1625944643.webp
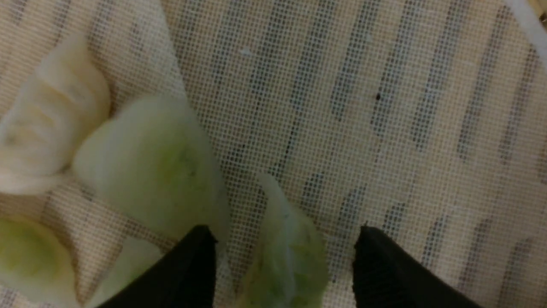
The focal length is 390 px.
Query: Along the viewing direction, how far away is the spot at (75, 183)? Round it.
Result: 0.12 m
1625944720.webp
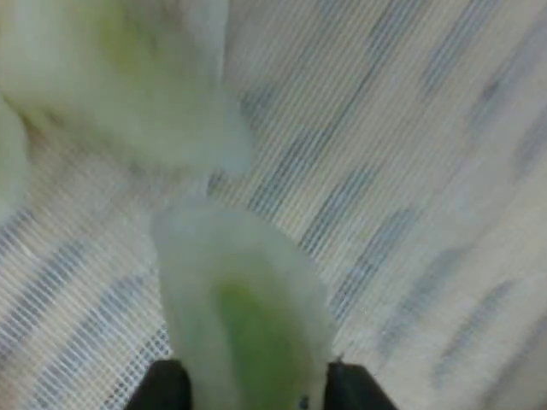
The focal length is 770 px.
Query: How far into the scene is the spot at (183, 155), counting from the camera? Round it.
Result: 0.14 m
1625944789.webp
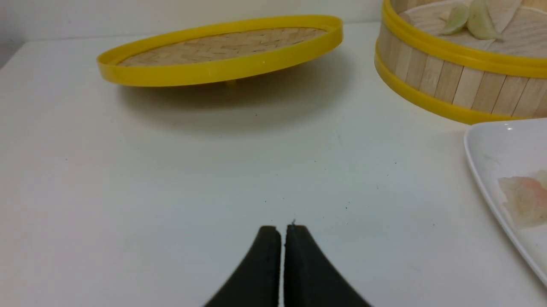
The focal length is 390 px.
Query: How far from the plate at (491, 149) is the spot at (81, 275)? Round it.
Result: 0.35 m
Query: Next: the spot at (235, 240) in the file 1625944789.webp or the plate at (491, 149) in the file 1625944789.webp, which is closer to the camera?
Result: the spot at (235, 240) in the file 1625944789.webp
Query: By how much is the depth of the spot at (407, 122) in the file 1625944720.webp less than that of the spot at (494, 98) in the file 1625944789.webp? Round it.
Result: 0.21 m
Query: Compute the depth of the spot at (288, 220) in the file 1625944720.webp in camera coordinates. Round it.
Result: 0.16 m
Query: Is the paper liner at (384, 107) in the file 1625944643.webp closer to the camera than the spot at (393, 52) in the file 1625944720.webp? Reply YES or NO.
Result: YES
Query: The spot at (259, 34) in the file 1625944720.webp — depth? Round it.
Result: 0.15 m
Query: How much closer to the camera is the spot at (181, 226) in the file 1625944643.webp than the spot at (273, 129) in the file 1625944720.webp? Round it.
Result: 0.04 m
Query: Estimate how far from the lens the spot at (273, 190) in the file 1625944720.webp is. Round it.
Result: 0.15 m
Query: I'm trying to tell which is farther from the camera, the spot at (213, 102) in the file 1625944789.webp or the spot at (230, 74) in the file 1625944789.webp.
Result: the spot at (213, 102) in the file 1625944789.webp
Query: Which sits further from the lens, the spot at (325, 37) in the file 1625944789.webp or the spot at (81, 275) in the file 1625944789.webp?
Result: the spot at (325, 37) in the file 1625944789.webp
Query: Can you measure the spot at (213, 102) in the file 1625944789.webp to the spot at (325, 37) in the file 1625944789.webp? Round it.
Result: 0.14 m
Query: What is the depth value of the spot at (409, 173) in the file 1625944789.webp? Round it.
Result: 0.34 m
